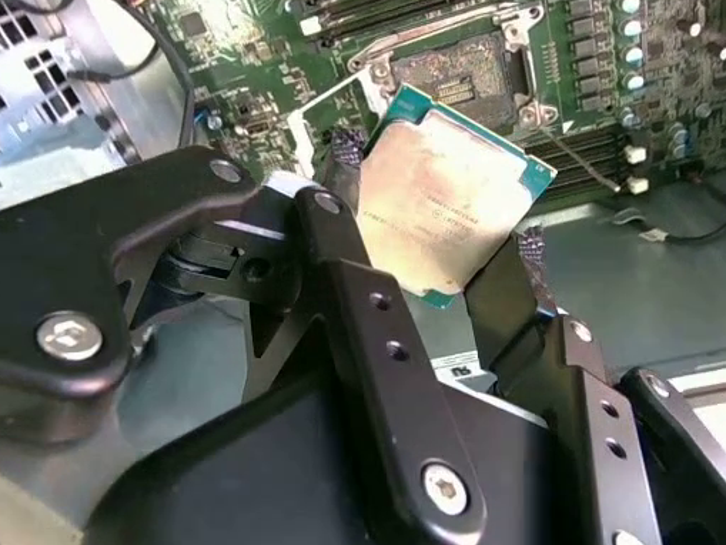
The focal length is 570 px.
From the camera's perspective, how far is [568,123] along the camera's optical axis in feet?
1.011

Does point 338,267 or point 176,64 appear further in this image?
point 176,64

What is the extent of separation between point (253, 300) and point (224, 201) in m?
0.021

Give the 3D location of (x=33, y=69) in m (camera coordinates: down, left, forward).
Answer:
(-0.105, 0.171, 0.293)

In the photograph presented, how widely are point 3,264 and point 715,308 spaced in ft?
0.894

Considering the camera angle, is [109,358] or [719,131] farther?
[719,131]

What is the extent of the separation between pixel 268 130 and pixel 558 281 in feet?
0.594

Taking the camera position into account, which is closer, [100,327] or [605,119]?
[100,327]

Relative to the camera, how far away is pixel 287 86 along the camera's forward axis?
0.306 m

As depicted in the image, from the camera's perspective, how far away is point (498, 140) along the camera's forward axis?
13.8 centimetres

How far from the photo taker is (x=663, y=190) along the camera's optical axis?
325mm

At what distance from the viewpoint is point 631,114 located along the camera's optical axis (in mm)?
297

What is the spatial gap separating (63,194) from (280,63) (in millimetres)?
241

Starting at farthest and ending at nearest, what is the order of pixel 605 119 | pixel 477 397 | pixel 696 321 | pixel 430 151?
pixel 605 119 → pixel 696 321 → pixel 430 151 → pixel 477 397

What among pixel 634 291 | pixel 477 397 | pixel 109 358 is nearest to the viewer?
pixel 109 358

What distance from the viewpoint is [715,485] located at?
90mm

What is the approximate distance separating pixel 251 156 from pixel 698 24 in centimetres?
24.5

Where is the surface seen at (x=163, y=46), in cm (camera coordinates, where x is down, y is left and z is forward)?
(-11.6, 10.2, 28.8)

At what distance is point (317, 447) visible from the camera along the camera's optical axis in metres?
0.068

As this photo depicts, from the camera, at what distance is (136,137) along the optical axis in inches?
13.64

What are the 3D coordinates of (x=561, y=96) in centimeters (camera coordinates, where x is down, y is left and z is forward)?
(-9.5, -10.7, 29.9)

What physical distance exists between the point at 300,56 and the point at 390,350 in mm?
252

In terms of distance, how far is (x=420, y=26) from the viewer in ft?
0.922
